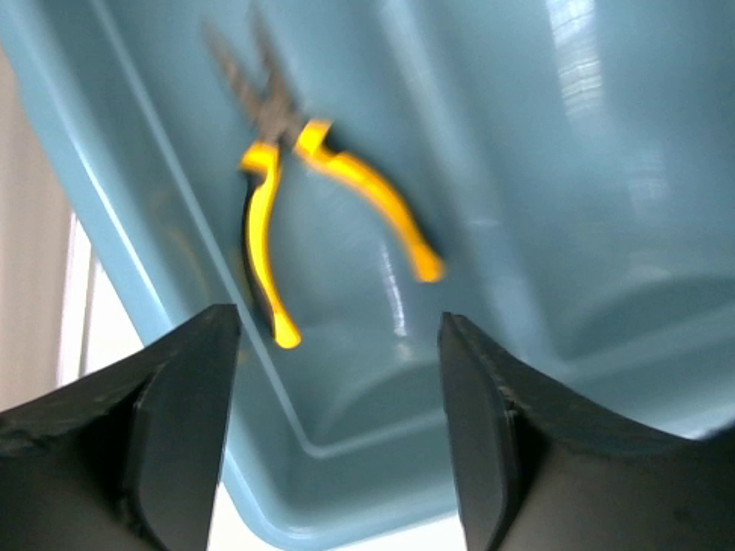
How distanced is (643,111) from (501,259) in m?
0.098

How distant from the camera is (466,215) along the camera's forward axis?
22.3 centimetres

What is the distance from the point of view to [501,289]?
246 millimetres

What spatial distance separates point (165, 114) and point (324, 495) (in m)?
0.171

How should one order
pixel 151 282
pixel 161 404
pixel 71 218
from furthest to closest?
pixel 71 218, pixel 151 282, pixel 161 404

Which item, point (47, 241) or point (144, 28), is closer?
point (144, 28)

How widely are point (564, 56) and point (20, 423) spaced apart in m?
0.254

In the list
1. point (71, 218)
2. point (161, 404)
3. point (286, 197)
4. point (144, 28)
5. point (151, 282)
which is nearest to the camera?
point (161, 404)

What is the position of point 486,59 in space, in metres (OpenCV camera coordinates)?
(0.053, -0.096, 0.261)

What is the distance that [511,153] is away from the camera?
0.881ft

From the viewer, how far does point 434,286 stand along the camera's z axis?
289 mm

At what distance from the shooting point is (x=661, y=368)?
9.36 inches

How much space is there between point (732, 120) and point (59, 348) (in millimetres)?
357

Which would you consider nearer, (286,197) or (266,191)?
(266,191)

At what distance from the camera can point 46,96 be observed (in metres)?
0.202

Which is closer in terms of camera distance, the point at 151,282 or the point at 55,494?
the point at 55,494

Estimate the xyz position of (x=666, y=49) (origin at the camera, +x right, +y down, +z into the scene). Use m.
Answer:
(0.127, -0.096, 0.250)

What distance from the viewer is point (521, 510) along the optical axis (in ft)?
0.240

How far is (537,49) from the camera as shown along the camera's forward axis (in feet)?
0.849

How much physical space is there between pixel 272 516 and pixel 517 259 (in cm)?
14.4

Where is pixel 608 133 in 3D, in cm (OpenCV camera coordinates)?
(10.8, -6.3, 26.5)

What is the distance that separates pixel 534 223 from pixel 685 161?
70 millimetres

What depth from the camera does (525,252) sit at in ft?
0.834
